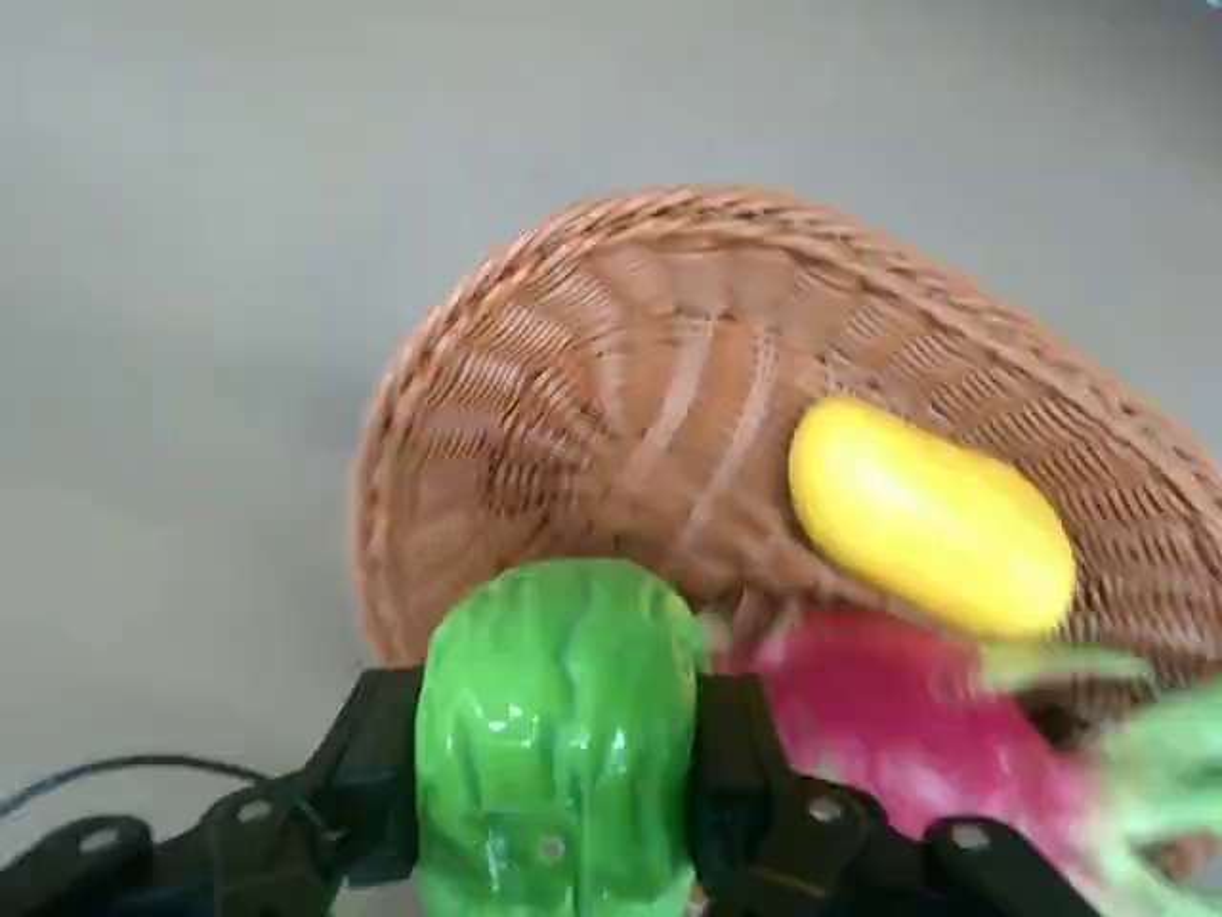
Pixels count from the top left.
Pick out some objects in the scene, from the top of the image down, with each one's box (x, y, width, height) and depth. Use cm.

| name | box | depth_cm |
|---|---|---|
| brown wicker basket | [355, 187, 867, 501] | 30.6 |
| yellow mango | [789, 397, 286, 241] | 25.5 |
| pink dragon fruit | [718, 609, 504, 308] | 22.2 |

